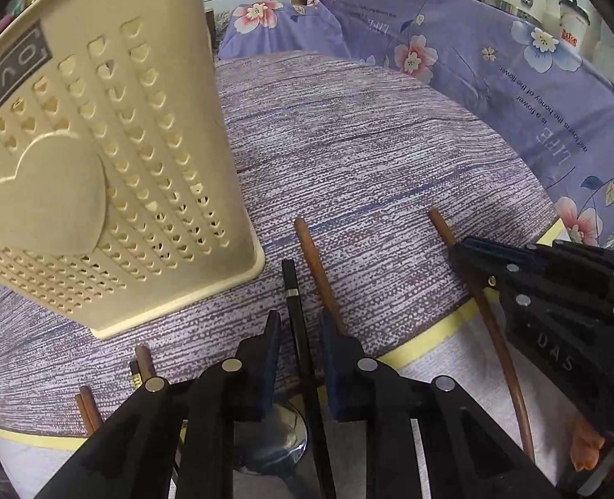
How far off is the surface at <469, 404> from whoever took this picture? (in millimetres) 52 millimetres.
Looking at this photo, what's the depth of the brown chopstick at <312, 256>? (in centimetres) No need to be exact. 15 centimetres.
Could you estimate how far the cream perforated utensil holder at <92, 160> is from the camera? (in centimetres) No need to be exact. 5 centimetres.
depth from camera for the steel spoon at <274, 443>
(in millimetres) 81 millimetres.
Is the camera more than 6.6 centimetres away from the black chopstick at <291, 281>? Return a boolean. True
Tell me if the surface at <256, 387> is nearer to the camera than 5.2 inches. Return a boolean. True
